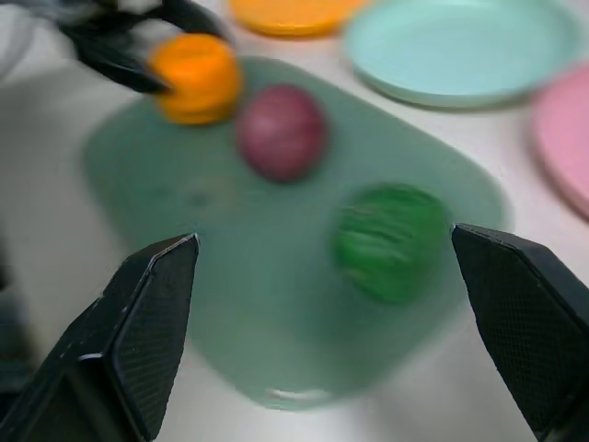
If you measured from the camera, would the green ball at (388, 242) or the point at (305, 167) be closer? The green ball at (388, 242)
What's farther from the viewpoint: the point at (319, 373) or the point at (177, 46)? The point at (177, 46)
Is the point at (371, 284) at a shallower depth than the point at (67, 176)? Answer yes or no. Yes
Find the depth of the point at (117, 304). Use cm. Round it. 6 cm
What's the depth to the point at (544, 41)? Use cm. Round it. 30 cm
